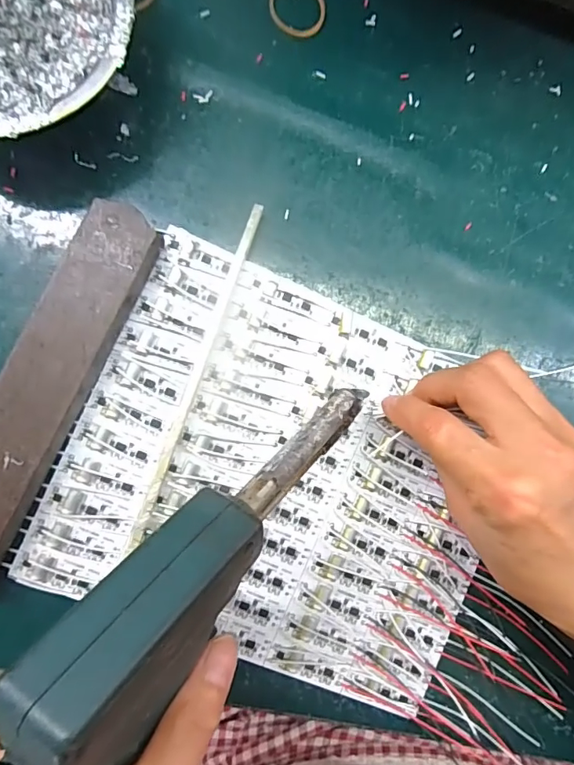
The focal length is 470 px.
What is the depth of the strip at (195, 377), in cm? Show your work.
Endpoints: (261, 206), (129, 552)
True size ≈ 19.2 cm
Size in pixels = √((261 - 129)² + (552 - 206)²) = 370 px
Distance from the camera = focal length × true size / size in pixels = 470 × 19.2 / 370 = 24.4 cm
